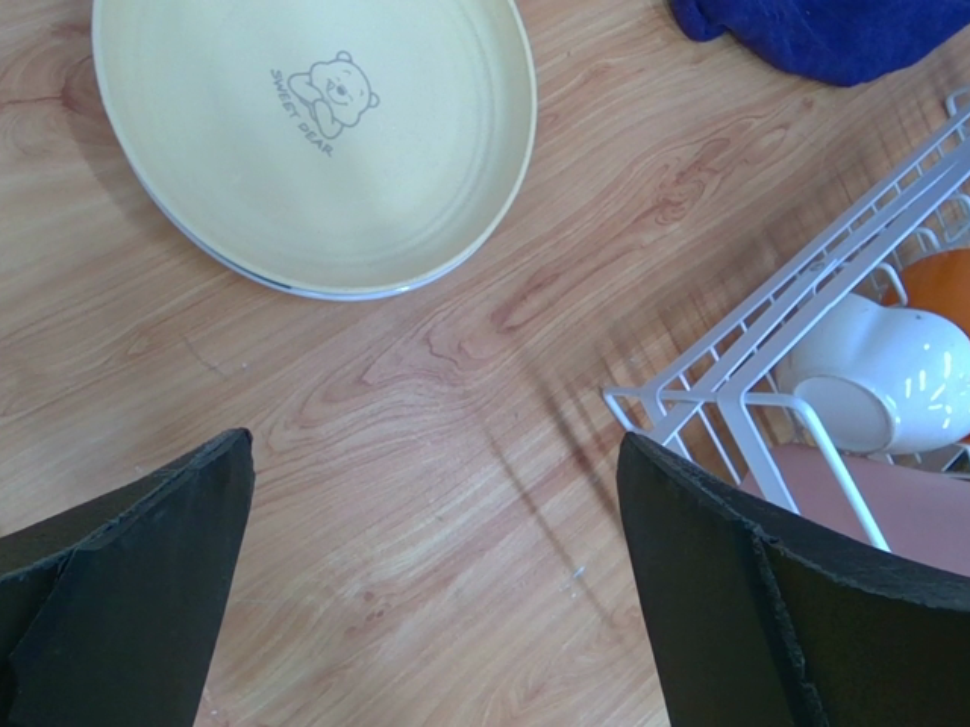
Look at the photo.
**If this photo were printed and then turned round through a half circle, which side would the white plate at (x=323, y=120) be on, left or right?**
right

**If the image were cropped to keep only x < width / 2, would the part of the white plate at (x=323, y=120) be cut out?**
no

